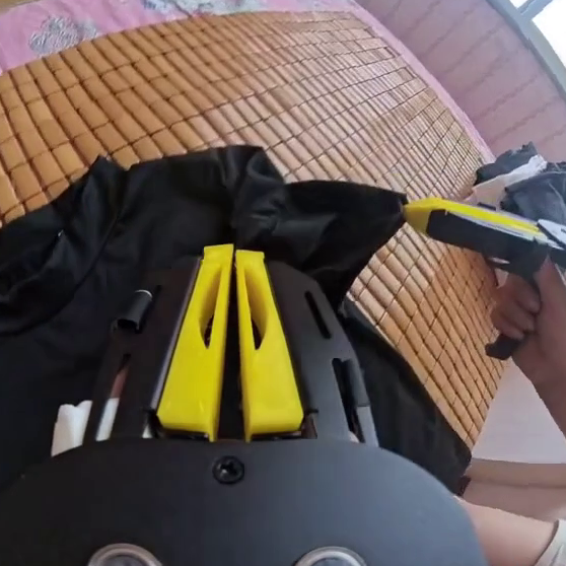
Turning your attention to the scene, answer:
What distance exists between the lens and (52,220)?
0.215 meters

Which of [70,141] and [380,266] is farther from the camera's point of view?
[380,266]

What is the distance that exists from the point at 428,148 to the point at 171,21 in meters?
0.618

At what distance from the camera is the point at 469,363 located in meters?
0.486

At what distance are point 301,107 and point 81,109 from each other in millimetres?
341

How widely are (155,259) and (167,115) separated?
0.197 m

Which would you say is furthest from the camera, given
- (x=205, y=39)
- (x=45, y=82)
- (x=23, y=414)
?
(x=205, y=39)

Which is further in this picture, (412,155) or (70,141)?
(412,155)

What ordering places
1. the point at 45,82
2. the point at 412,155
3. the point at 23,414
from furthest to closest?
the point at 412,155 > the point at 45,82 > the point at 23,414

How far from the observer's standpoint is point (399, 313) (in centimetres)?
41.2

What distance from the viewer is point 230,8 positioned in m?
0.421

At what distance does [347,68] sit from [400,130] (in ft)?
0.615

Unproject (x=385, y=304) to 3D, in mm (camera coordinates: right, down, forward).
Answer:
(148, 33, 403)

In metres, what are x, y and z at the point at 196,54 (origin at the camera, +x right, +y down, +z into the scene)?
(-0.130, -0.367, 0.352)

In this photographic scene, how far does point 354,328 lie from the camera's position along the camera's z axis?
1.196 feet

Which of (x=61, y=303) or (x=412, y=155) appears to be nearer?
(x=61, y=303)

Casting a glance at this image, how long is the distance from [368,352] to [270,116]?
365 mm

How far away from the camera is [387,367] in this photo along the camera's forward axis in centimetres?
37.5

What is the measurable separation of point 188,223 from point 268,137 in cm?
18.7

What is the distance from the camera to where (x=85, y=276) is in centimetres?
23.0

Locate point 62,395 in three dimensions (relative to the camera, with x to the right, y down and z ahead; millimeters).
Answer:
(-196, 111, 203)

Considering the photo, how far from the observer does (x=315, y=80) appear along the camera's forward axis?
46.3 centimetres

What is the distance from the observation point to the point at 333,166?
0.419m
